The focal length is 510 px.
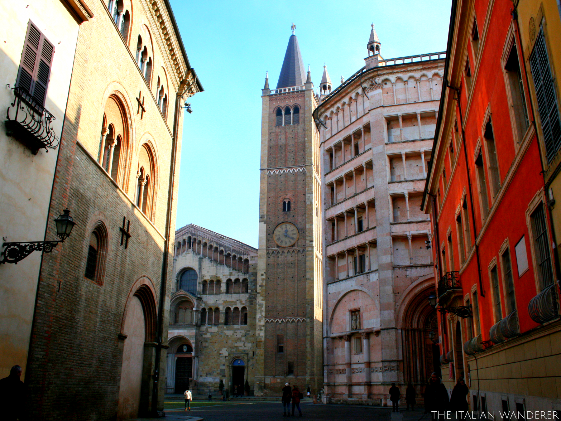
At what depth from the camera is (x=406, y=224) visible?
28078mm

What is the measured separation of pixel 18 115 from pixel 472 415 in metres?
13.8

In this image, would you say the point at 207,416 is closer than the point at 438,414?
No

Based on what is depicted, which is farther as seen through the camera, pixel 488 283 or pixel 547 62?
pixel 488 283

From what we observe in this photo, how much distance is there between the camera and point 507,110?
9.83m

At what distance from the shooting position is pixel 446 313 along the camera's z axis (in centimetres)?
2089

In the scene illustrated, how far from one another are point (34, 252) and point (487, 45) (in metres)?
10.7

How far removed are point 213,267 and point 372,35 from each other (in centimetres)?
2988

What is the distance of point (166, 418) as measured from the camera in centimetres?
1838

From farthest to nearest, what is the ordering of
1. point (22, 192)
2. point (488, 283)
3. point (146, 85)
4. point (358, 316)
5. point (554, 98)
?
point (358, 316)
point (146, 85)
point (488, 283)
point (22, 192)
point (554, 98)

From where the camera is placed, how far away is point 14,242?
31.3 ft

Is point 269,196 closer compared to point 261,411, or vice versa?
point 261,411

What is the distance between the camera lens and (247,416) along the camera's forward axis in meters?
21.3

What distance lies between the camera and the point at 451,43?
14688mm

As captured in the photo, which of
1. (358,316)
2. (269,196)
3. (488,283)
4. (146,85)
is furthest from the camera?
(269,196)

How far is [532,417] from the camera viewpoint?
809 centimetres

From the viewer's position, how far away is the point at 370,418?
58.5ft

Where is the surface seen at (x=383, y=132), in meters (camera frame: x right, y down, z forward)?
(6.12, -4.64, 29.92)

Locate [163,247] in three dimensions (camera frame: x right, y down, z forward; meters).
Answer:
(-4.90, 1.53, 21.09)

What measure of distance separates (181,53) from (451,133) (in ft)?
39.3

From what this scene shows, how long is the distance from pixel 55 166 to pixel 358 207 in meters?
21.9

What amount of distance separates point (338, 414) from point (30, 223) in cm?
1494

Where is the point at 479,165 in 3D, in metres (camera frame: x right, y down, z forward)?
(5.27, -1.18, 13.38)
